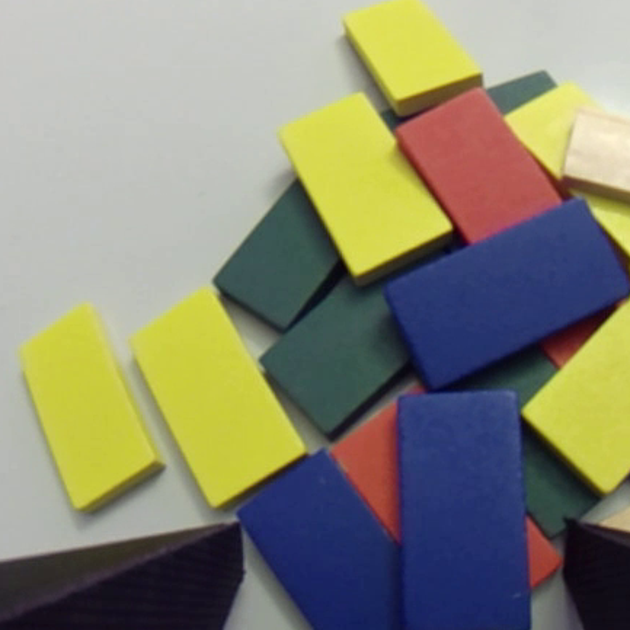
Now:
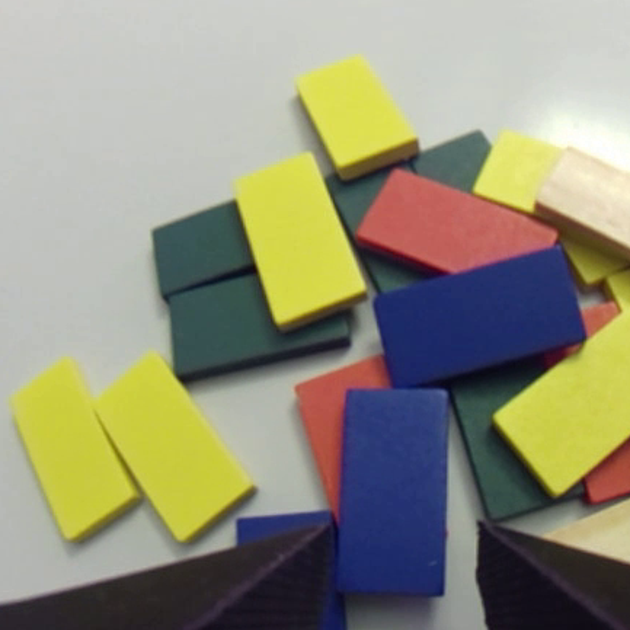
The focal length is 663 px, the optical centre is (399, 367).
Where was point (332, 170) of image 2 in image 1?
[388, 107]
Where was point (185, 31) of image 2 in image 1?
out of view
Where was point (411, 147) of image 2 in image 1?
[474, 82]
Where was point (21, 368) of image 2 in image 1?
[34, 321]
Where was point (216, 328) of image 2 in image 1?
[257, 272]
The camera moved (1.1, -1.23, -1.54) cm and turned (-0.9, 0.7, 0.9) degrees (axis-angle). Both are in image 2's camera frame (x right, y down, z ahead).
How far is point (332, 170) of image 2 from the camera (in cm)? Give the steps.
Match in image 1: (388, 107)
Lens distortion: too large to triangulate
Depth by eye ≈ 16.6 cm
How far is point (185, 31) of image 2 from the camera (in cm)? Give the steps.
Match in image 1: out of view, so can't triangulate
Depth by eye ≈ 19.1 cm
